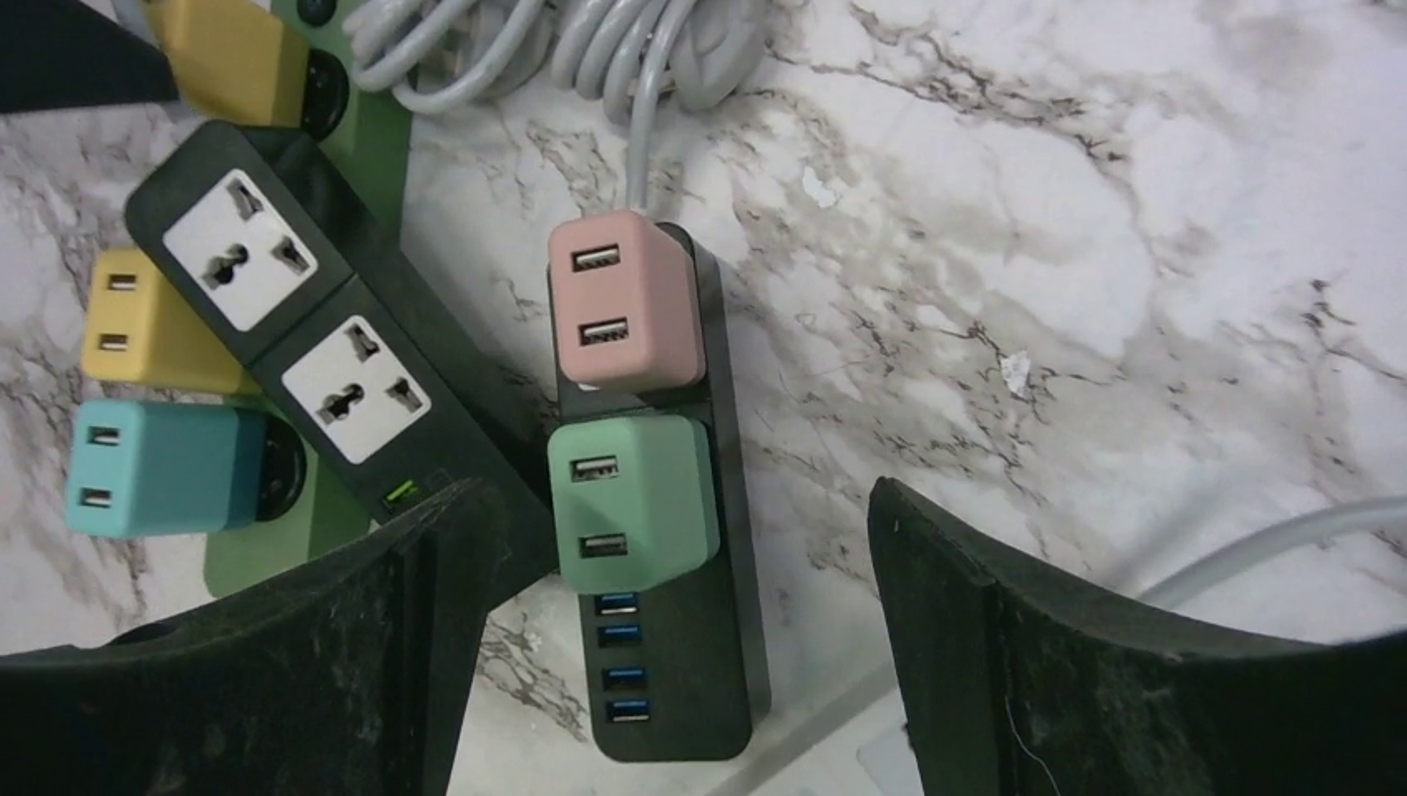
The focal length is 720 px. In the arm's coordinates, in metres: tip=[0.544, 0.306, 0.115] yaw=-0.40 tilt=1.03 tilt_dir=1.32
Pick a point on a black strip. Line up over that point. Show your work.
Black strip: pixel (705, 697)
Going straight down, the gripper lands at: (751, 496)
Gap right in the image ≈ -0.012 m
Gap up in the image ≈ -0.057 m
Image right, in the arm's axes = (cos(yaw), sin(yaw)) = (cos(-0.40), sin(-0.40)) = (0.921, -0.389)
Image up, in the arm's axes = (-sin(yaw), cos(yaw)) = (0.389, 0.921)
Move = gap right × image right + gap up × image up = -0.012 × (0.921, -0.389) + (-0.057) × (0.389, 0.921) = (-0.033, -0.048) m
Target = tip + move = (0.544, 0.306) + (-0.033, -0.048) = (0.511, 0.258) m
Distance to move = √((-0.033)² + (-0.048)²) = 0.058 m
Lined up to begin with (within 0.02 m)? 0.058 ≥ 0.02, so no
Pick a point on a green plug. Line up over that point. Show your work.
Green plug: pixel (631, 501)
Going straight down, the gripper lands at: (751, 496)
Gap right in the image ≈ -0.018 m
Gap up in the image ≈ -0.002 m
Image right, in the arm's axes = (cos(yaw), sin(yaw)) = (cos(-0.40), sin(-0.40)) = (0.921, -0.389)
Image up, in the arm's axes = (-sin(yaw), cos(yaw)) = (0.389, 0.921)
Move = gap right × image right + gap up × image up = -0.018 × (0.921, -0.389) + (-0.002) × (0.389, 0.921) = (-0.017, 0.005) m
Target = tip + move = (0.544, 0.306) + (-0.017, 0.005) = (0.527, 0.311) m
Distance to move = √((-0.017)² + 0.005²) = 0.018 m
Lined up to begin with (within 0.02 m)? 0.018 < 0.02, so yes
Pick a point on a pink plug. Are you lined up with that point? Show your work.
Pink plug: pixel (618, 300)
Going straight down, the gripper lands at: (751, 496)
Gap right in the image ≈ -0.022 m
Gap up in the image ≈ 0.048 m
Image right, in the arm's axes = (cos(yaw), sin(yaw)) = (cos(-0.40), sin(-0.40)) = (0.921, -0.389)
Image up, in the arm's axes = (-sin(yaw), cos(yaw)) = (0.389, 0.921)
Move = gap right × image right + gap up × image up = -0.022 × (0.921, -0.389) + 0.048 × (0.389, 0.921) = (-0.002, 0.053) m
Target = tip + move = (0.544, 0.306) + (-0.002, 0.053) = (0.542, 0.359) m
Distance to move = √((-0.002)² + 0.053²) = 0.053 m
Lined up (within 0.02 m)? 0.053 ≥ 0.02, so no
